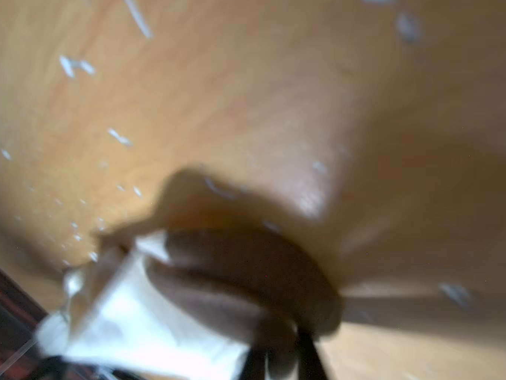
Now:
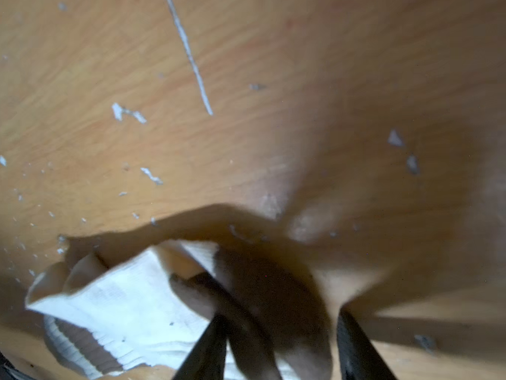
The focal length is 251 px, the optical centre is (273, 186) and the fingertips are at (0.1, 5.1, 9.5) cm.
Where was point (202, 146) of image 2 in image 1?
[152, 84]
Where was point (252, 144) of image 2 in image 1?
[201, 64]
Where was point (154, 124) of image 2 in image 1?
[101, 71]
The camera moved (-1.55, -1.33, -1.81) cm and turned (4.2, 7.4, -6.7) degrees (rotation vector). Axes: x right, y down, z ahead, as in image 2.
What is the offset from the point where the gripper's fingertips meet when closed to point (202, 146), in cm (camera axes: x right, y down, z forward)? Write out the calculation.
Match in image 1: (152, 84)
Lens distortion: small
Corrected for the turn = (152, 84) rotated by (-4.2, -7.4, 6.7) degrees = (126, 83)
Parallax in x = 126 − 202 = -76 px
Pixels from centre = 126 − 273 = -147 px
Depth = (focal length × move right − pixels from centre × move ahead) ÷ parallax = (251 × (-1.55) − (-147) × (-1.81)) ÷ (-76) = (-389.05 − 266.07) ÷ (-76) = -655.12 ÷ (-76) = 8.6 cm
Right of the camera = (x − centre x) × depth ÷ focal length = (202 − 273) × 8.6 ÷ 251 = -2.4 cm
Down from the camera = (y − centre y) × depth ÷ focal length = (146 − 186) × 8.6 ÷ 251 = -1.4 cm
From the fingertips = (right, down, depth) − fingertips = (-2.4, -1.4, 8.6) − (0.1, 5.1, 9.5) = (-2.5, -6.5, -0.9) cm
Is that point where the fingertips would close? no
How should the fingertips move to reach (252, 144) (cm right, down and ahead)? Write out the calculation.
Match in image 1: (201, 64)
Lens distortion: small
Corrected for the turn = (201, 64) rotated by (-4.2, -7.4, 6.7) degrees = (182, 72)
Parallax in y = 72 − 144 = -72 px
Pixels from centre = 72 − 186 = -114 px
Depth = (focal length × move down − pixels from centre × move ahead) ÷ parallax = (251 × (-1.33) − (-114) × (-1.81)) ÷ (-72) = (-333.83 − 206.34) ÷ (-72) = -540.17 ÷ (-72) = 7.5 cm
Right of the camera = (x − centre x) × depth ÷ focal length = (252 − 273) × 7.5 ÷ 251 = -0.6 cm
Down from the camera = (y − centre y) × depth ÷ focal length = (144 − 186) × 7.5 ÷ 251 = -1.3 cm
From the fingertips = (right, down, depth) − fingertips = (-0.6, -1.3, 7.5) − (0.1, 5.1, 9.5) = (-0.7, -6.4, -2.0) cm
Is that point where the fingertips would close? no
